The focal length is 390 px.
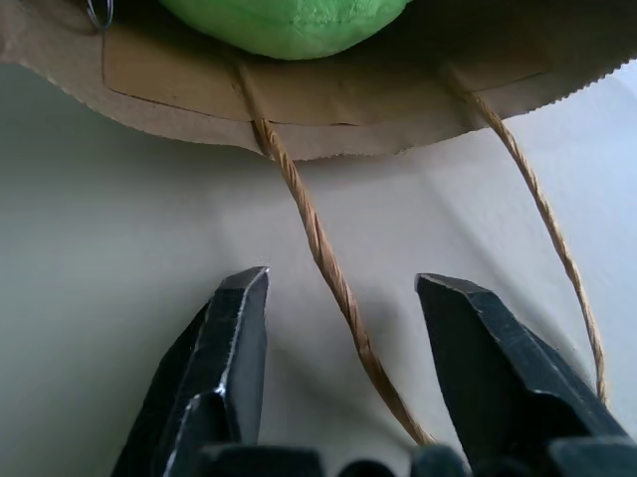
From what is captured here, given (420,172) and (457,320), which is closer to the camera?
(457,320)

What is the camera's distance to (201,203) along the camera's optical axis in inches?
4.66

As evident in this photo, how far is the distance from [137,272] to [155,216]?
1.8cm

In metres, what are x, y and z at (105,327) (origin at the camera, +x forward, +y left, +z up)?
(0.097, 0.052, -0.022)

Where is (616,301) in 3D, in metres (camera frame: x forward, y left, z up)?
(0.133, -0.103, -0.022)

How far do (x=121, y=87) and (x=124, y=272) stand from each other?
0.154ft

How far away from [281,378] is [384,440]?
29mm

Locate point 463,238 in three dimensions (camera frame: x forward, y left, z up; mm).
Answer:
(140, -53, 0)

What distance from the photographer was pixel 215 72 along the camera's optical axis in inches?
4.47

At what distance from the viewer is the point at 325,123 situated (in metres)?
0.12

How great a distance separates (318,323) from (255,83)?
73 mm

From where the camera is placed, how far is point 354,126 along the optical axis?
12.6cm

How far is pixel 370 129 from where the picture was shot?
127 mm

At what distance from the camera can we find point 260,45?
4.43 inches

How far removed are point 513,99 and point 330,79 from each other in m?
0.06

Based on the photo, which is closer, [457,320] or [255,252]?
[457,320]

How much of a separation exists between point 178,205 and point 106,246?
23mm

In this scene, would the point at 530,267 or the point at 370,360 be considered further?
the point at 530,267

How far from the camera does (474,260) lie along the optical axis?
0.447 feet

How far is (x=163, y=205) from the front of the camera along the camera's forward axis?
0.12 metres

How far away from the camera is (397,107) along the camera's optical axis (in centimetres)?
13.5
